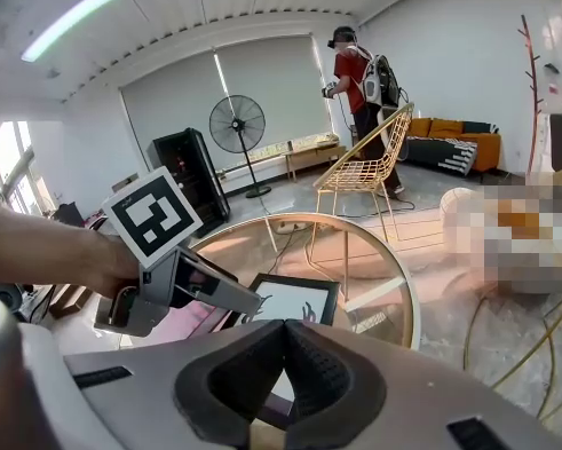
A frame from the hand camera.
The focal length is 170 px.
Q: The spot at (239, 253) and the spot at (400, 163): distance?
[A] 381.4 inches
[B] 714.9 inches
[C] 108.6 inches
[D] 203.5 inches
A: [C]
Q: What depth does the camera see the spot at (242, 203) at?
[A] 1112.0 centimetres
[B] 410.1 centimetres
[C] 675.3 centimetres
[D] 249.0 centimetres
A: [D]
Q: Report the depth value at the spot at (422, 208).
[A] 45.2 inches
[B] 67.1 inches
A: [A]
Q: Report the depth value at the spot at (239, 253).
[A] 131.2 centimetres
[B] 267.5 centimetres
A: [A]
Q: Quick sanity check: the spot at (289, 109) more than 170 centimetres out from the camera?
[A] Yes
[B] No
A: [A]
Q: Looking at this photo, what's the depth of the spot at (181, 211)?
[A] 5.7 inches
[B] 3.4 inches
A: [A]
